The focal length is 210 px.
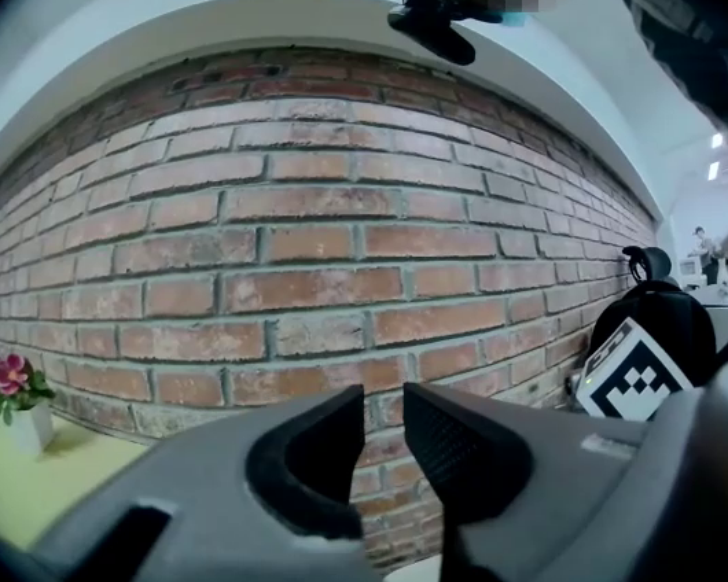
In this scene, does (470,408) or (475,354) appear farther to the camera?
(475,354)

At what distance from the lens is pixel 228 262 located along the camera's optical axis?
232 mm

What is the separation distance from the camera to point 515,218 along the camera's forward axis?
32.8cm

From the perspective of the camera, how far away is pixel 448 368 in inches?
11.01

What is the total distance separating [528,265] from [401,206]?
0.271m

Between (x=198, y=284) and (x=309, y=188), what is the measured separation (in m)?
0.189

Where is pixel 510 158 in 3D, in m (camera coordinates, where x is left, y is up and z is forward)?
(-0.315, 0.289, 0.342)

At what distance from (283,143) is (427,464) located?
37.1 centimetres

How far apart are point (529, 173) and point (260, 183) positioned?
542 millimetres

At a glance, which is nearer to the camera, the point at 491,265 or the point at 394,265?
the point at 394,265

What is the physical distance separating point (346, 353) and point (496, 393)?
0.269 metres

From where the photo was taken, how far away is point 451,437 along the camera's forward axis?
2.36 inches

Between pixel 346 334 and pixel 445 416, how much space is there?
197 mm

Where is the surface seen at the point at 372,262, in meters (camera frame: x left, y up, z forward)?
(-0.012, 0.037, 0.267)

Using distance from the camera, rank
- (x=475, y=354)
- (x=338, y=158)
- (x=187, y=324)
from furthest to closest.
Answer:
(x=475, y=354) → (x=338, y=158) → (x=187, y=324)

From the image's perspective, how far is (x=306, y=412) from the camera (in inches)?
2.87

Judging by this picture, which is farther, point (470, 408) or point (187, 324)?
point (187, 324)

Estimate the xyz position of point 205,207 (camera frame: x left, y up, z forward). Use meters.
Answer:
(0.212, 0.109, 0.228)

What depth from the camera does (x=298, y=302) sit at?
246mm

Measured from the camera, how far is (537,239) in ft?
1.111

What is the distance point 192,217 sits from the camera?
0.224 metres

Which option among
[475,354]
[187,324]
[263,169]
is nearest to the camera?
[187,324]

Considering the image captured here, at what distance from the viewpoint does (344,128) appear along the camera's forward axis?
27.2cm
